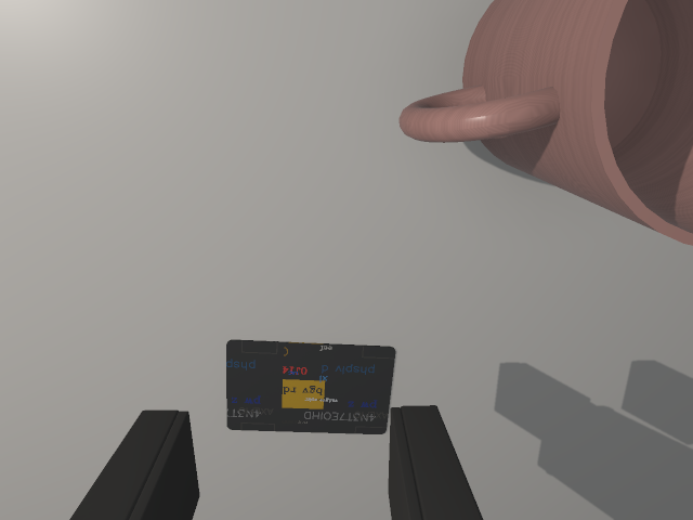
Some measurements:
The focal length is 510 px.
Question: Depth of the surface at column 173, row 212 from the viewer (centimetres)?
Answer: Somewhere near 23.3 cm.

Question: Depth of the surface at column 146, row 1 from the viewer (centimetres)?
Answer: Somewhere near 20.4 cm.

Question: Depth of the mug at column 574, row 102 from the viewer (centimetres)?
Answer: Somewhere near 12.3 cm.

Question: Depth of the card at column 308, row 387 from the viewer (centimetres)?
Answer: Somewhere near 26.6 cm.

Question: Depth of the surface at column 86, row 86 from the viewer (centimetres)?
Answer: Somewhere near 21.3 cm.

Question: Depth of the surface at column 127, row 372 from the viewer (centimetres)?
Answer: Somewhere near 25.9 cm.

Question: Estimate depth: the surface at column 257, row 83. (Unit: centimetres)
Answer: Roughly 21.6 cm.

Question: What is the distance between the camera and the surface at column 338, row 276 (centimetres)?
Answer: I'd estimate 24.7 cm.

